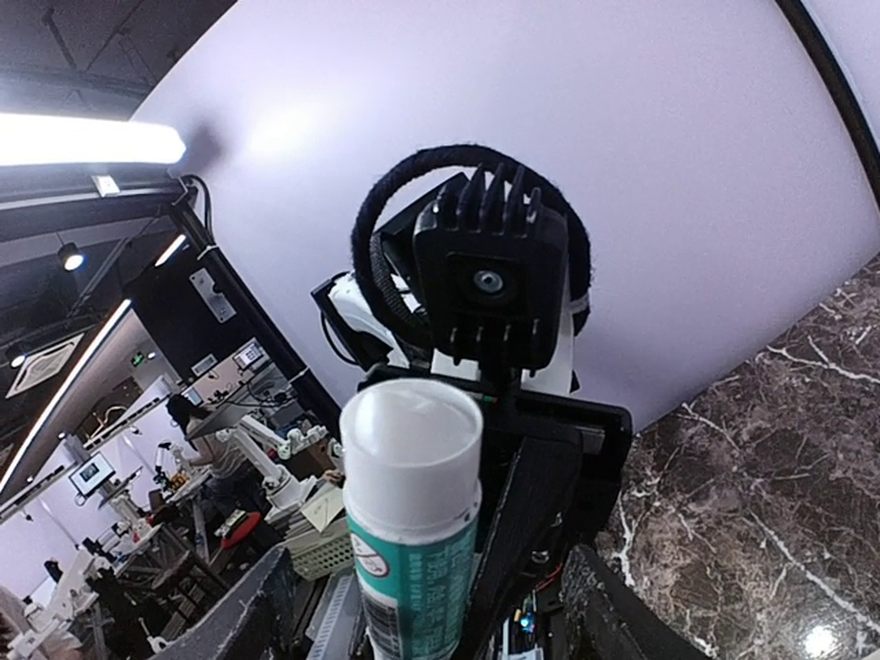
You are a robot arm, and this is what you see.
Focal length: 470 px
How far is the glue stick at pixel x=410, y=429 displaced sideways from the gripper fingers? left: 0.003 m
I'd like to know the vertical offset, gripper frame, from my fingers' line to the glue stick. up: 0.047 m
